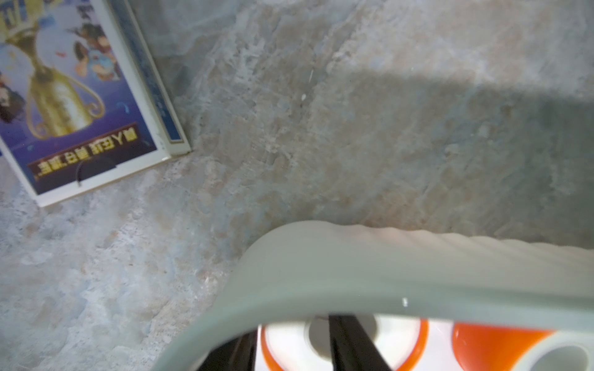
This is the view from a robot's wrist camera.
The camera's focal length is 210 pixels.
Could you estimate how far point (212, 301) is from the camera, in m? Format: JSON
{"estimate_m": 0.123}
please estimate depth for point (346, 352)
[m] Format: JSON
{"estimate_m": 0.068}
If I drew a straight line from point (346, 352) to point (379, 95), how long would it be, in m? Format: JSON
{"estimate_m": 0.099}
Does the camera see point (66, 212) from a shorter distance than point (65, 181)? Format: JSON
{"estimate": false}
What's the camera depth reading for point (379, 95), in m? Format: JSON
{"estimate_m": 0.098}
Distance of point (430, 89) from camera < 0.22 meters? Format: JSON
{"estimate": true}
For the log: distance between point (430, 89) and point (66, 212), in m? Format: JSON
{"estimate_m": 0.191}
Let me know the depth of point (157, 103). [m] Format: JSON
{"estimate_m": 0.084}
